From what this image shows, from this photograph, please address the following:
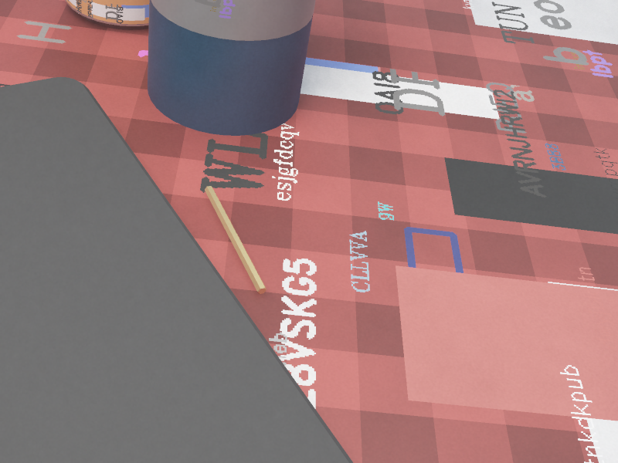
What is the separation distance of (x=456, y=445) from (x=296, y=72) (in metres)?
0.15

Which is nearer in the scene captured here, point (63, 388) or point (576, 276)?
point (63, 388)

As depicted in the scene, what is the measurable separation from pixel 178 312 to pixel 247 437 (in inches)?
1.72

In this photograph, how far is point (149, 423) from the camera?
20.7cm

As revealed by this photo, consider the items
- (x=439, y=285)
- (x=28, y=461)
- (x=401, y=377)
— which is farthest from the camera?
(x=439, y=285)

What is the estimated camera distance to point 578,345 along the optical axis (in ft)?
0.87

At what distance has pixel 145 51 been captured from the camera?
1.163 feet

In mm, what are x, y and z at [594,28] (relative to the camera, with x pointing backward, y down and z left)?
(-433, -103, -144)

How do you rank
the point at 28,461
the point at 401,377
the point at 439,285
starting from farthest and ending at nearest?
the point at 439,285 > the point at 401,377 > the point at 28,461

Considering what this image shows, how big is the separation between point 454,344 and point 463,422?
2.8cm

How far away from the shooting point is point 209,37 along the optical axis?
29.2cm

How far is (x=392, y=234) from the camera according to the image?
29.0cm

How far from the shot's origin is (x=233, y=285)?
26.2 centimetres

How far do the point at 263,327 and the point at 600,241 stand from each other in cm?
13.1

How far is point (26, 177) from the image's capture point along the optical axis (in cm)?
26.7

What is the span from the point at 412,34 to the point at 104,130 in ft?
0.56

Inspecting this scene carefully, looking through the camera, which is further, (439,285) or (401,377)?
(439,285)

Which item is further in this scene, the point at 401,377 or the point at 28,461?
the point at 401,377

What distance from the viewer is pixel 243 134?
320 millimetres

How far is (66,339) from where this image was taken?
22.2cm

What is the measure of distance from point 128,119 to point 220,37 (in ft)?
0.17

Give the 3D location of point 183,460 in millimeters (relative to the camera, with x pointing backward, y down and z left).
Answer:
(-200, 54, 29)

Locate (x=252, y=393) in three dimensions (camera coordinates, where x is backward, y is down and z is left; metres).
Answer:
(-0.217, 0.041, 0.014)
